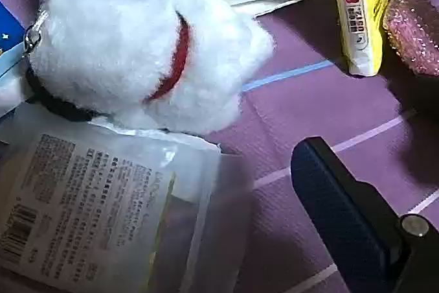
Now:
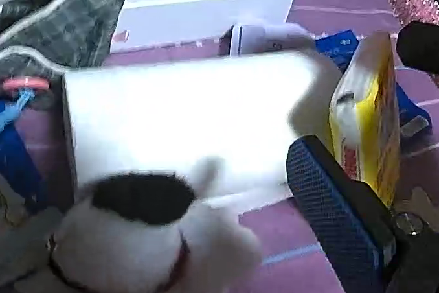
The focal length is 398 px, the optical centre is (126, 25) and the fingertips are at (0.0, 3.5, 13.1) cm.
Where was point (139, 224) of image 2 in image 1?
out of view
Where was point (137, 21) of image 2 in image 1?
out of view
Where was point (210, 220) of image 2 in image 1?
out of view
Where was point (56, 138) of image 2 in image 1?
out of view
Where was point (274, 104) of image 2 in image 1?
out of view
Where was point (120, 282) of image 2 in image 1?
[111, 64]
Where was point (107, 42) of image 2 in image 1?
out of view
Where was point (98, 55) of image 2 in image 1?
out of view
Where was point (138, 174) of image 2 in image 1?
out of view
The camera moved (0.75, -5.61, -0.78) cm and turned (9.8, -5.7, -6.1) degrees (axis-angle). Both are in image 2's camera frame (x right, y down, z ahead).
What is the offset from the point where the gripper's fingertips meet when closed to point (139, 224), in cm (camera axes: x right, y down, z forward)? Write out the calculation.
Match in image 1: out of view, so can't triangulate
Depth by eye ~ 11.9 cm
Right of the camera ~ 0.4 cm
Down from the camera ~ 6.5 cm
From the fingertips = (right, down, depth) - fingertips = (0.4, 6.5, 11.9) - (0.0, 3.5, 13.1) = (0.4, 3.0, -1.2) cm
If I closed now, would that point be between the fingertips? no
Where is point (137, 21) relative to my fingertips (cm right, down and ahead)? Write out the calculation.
Match in image 1: out of view, so can't triangulate
Depth by eye ~ 26.3 cm
Right of the camera = (x - centre x) * depth / focal length = (137 - 126) * 26.3 / 398 = 0.7 cm
Down from the camera = (y - centre y) * depth / focal length = (21 - 25) * 26.3 / 398 = -0.3 cm
From the fingertips = (right, down, depth) - fingertips = (0.7, -0.3, 26.3) - (0.0, 3.5, 13.1) = (0.7, -3.8, 13.2) cm
If I closed now, would that point be between the fingertips? no
